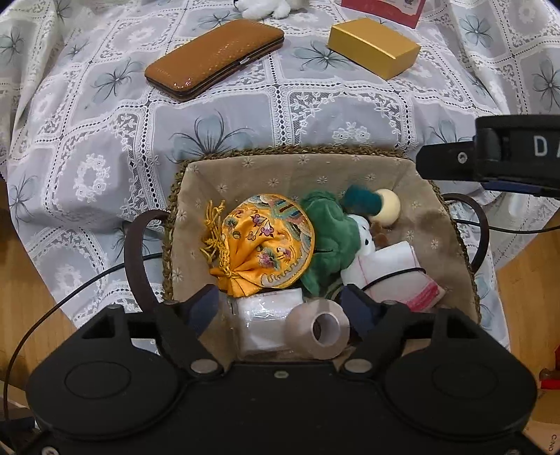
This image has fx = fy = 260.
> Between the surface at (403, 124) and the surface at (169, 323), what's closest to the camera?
the surface at (169, 323)
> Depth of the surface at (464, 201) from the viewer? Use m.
about 0.198 m
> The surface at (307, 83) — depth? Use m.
about 0.214 m
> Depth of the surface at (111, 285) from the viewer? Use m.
about 0.242 m
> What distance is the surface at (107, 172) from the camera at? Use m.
about 0.187 m
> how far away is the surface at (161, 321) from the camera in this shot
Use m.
about 0.080 m
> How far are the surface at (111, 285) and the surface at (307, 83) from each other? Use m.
about 0.293 m
